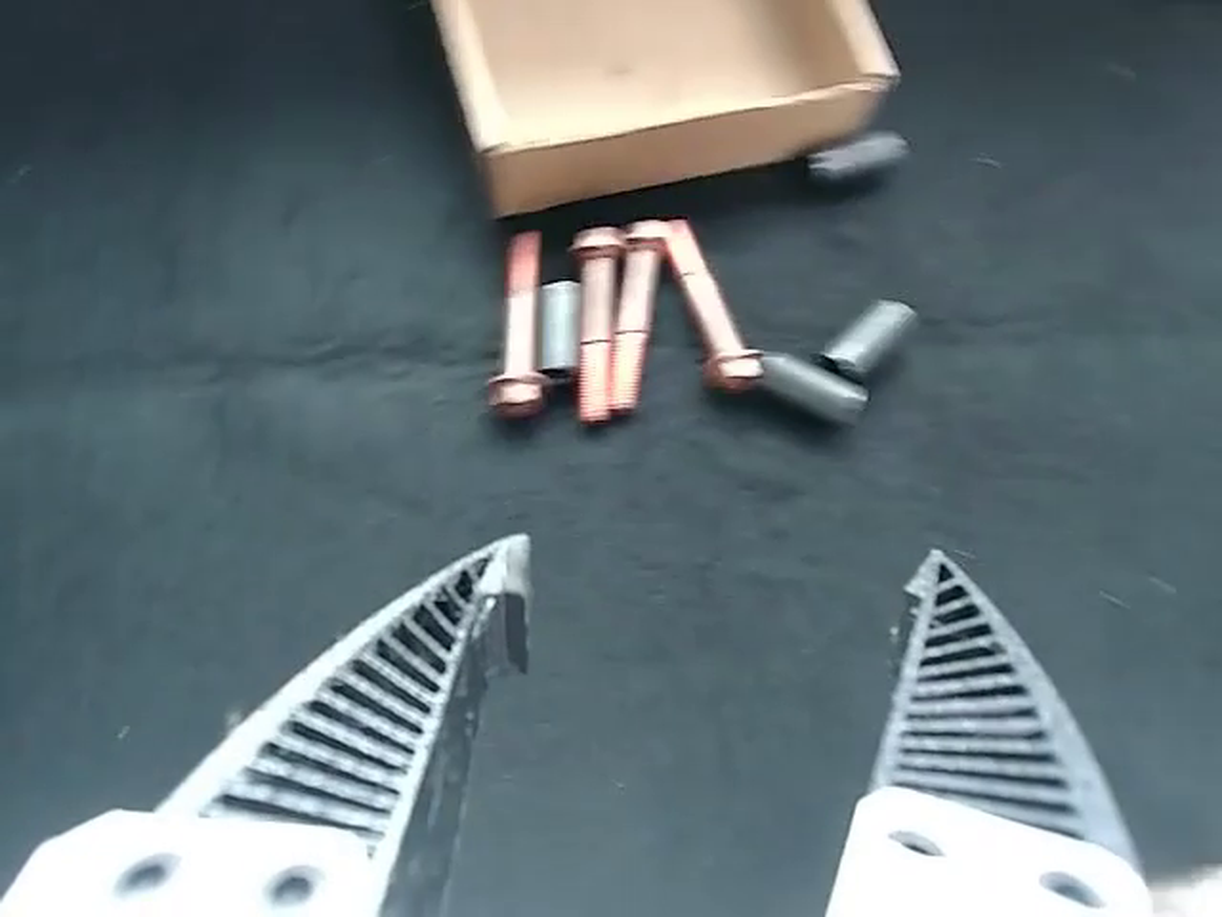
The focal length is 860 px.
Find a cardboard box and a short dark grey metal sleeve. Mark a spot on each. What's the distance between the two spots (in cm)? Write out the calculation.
Cardboard box: pixel (592, 96), depth ≈ 41.9 cm
Short dark grey metal sleeve: pixel (799, 383), depth ≈ 33.8 cm
Gap across the image ≈ 16.7 cm
Depth gap = 41.9 - 33.8 = 8.1 cm
Distance = sqrt(gap across the image^2 + depth gap^2) = sqrt(16.7^2 + 8.1^2) = 18.6 cm
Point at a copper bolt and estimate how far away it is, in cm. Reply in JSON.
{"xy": [732, 367], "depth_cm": 33.7}
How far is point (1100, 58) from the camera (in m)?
0.44
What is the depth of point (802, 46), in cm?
39.7
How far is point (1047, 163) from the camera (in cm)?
40.5
